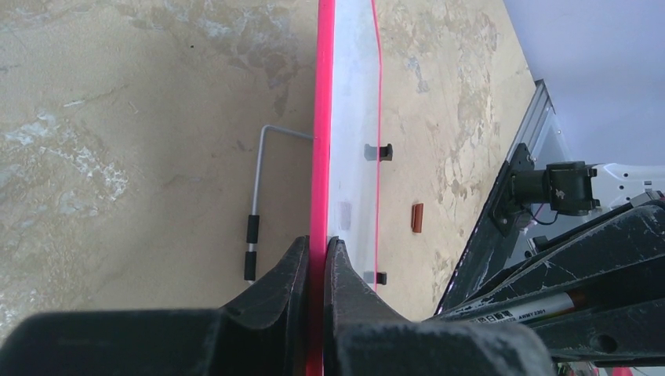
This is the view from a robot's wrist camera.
Q: Which has more distance from the camera: the surface at (609,89) or the bent metal rod at pixel (254,212)?
A: surface at (609,89)
Q: Please estimate how far the surface at (609,89) lies from the surface at (25,81). I need it in centimetres. Roughly is fine. Leave out the unit.
A: 94
Q: Estimate depth: the surface at (308,100). I need it in centimetres. Roughly is fine. Leave out the unit.
A: 37
